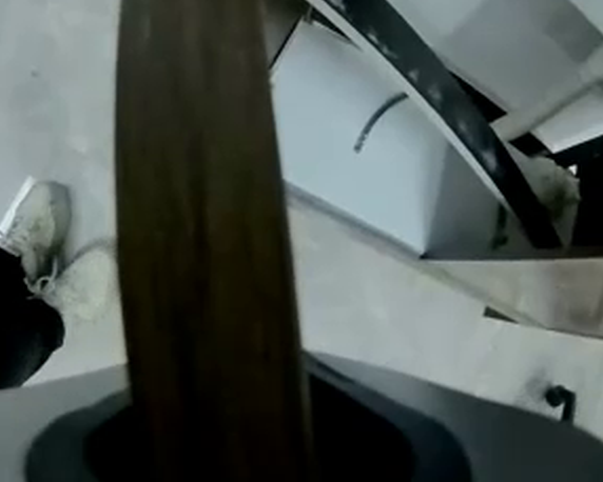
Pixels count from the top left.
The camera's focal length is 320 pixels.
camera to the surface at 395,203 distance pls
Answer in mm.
The depth is 536 mm.
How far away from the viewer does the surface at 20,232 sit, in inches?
Its depth is about 19.5 in.
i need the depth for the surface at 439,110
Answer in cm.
Roughly 30.2 cm from the viewpoint.
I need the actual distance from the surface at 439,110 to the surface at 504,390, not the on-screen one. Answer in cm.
My estimate is 88.1 cm.
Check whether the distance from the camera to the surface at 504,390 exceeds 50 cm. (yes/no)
yes
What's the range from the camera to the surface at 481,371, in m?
About 0.800 m from the camera.
